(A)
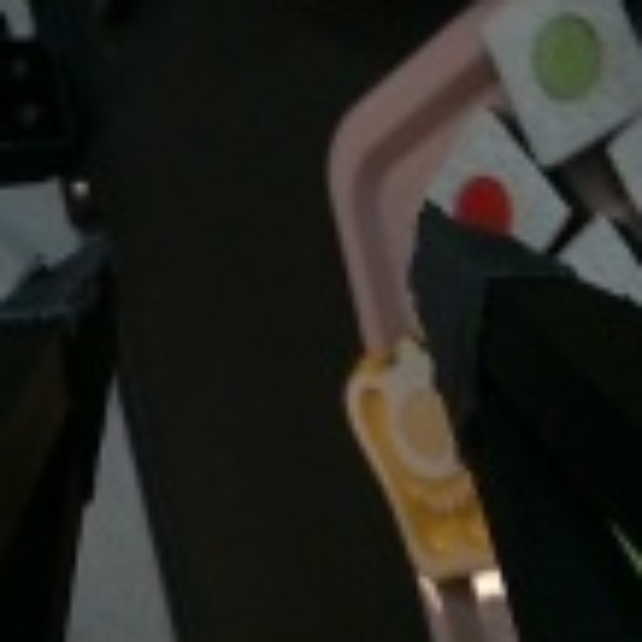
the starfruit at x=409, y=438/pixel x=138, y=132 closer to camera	The starfruit at x=409, y=438
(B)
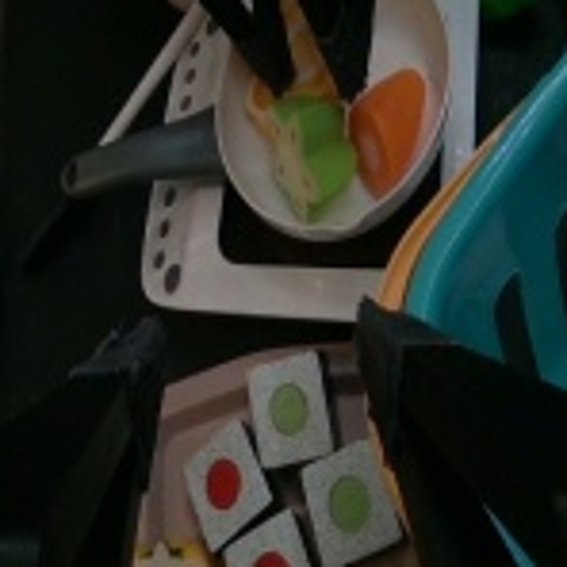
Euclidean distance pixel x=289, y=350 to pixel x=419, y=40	13 cm
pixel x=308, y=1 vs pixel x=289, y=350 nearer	Pixel x=308, y=1
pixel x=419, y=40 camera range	30 cm
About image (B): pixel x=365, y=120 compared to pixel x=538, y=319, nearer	Pixel x=538, y=319
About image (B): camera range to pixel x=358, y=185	30 cm
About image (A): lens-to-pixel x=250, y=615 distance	37 cm
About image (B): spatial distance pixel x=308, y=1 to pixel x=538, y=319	14 cm
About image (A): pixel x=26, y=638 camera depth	11 cm
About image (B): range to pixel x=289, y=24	31 cm
